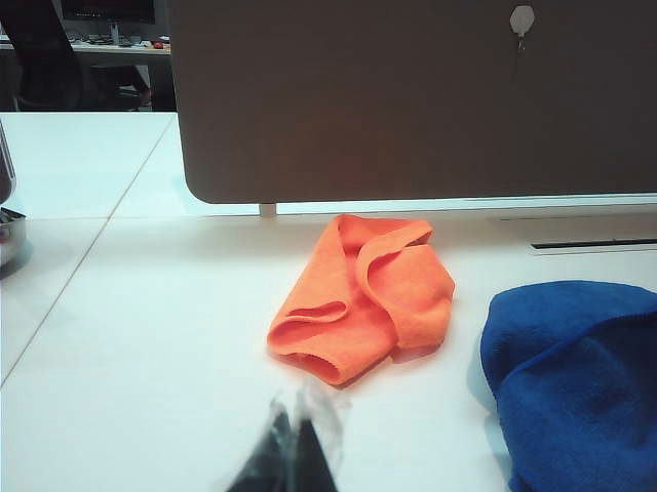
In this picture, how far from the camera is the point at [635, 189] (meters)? It's 0.718 m away.
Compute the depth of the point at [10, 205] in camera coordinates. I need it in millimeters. Its depth is about 635 mm.
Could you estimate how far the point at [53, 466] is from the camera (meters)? Looks like 0.277 m.
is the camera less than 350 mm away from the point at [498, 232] no
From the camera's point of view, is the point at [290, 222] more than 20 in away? yes
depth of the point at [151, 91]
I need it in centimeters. About 340.1 cm from the camera.
